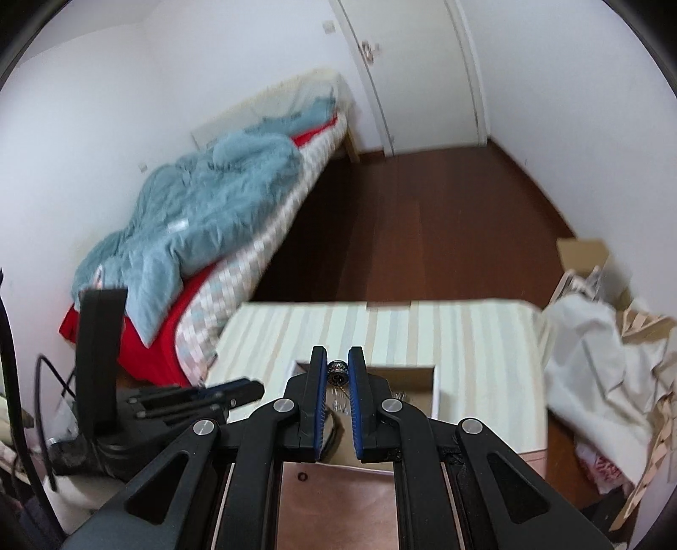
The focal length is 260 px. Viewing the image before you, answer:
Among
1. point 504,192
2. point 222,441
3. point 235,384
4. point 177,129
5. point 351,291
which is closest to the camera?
point 222,441

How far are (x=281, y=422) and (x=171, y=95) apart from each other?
3126 millimetres

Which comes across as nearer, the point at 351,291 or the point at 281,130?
the point at 351,291

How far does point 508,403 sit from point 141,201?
2218mm

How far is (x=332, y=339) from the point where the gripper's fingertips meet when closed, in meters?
0.29

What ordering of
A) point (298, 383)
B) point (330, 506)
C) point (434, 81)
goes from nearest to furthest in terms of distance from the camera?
point (298, 383) → point (330, 506) → point (434, 81)

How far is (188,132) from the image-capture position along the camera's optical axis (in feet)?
6.83

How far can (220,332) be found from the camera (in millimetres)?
559

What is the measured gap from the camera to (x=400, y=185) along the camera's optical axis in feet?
5.29

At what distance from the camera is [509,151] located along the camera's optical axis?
1.36 metres

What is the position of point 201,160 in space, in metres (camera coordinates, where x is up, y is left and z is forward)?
(0.972, 1.033, 1.632)

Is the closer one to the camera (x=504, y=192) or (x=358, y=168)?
(x=504, y=192)

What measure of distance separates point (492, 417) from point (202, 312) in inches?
23.60

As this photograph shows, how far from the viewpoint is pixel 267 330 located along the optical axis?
1.569ft

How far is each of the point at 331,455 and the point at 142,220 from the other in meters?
1.75

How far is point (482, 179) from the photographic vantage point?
4.585ft

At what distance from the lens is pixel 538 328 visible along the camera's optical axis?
0.34m

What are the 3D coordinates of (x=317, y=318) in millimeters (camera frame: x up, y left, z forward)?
(-55, 34, 459)

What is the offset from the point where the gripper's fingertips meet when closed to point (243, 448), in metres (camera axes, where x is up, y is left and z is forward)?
(-0.005, 0.025, -0.074)

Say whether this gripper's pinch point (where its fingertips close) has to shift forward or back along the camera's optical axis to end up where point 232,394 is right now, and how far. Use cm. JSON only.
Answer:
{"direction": "forward", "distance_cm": 5.0}

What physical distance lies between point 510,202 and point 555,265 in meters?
0.52

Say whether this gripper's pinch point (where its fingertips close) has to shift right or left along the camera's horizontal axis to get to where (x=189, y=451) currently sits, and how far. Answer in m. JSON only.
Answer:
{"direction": "left", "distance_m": 0.039}

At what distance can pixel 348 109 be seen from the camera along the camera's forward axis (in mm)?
1756

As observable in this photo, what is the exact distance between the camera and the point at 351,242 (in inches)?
52.72

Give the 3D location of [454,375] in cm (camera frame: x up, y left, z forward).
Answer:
(-11.7, -15.6, 31.0)

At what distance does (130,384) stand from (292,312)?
1.44 meters

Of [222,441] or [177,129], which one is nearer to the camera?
[222,441]
